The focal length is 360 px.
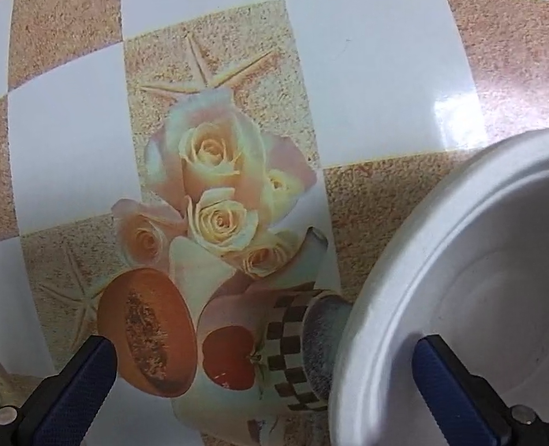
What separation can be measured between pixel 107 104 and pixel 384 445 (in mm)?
149

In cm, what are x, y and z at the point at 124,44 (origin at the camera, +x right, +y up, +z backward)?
(-5.8, 7.0, -11.7)

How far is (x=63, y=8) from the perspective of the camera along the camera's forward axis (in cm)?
11.7

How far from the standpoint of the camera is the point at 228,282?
0.121 meters

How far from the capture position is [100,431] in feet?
0.427

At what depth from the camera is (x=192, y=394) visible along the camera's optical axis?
125mm

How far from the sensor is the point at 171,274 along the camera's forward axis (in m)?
0.122

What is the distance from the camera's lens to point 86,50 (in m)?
0.118

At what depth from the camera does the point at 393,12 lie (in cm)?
11.0

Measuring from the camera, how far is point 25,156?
0.403 feet

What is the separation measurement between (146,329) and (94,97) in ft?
0.303

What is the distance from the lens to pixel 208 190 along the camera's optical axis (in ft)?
0.392

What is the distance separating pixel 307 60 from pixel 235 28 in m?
0.029

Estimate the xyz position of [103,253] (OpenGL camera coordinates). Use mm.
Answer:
(-65, -11, -123)

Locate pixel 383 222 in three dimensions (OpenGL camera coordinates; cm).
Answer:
(3.7, 0.0, -11.6)

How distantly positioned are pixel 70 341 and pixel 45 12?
150 mm

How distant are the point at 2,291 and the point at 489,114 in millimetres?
220
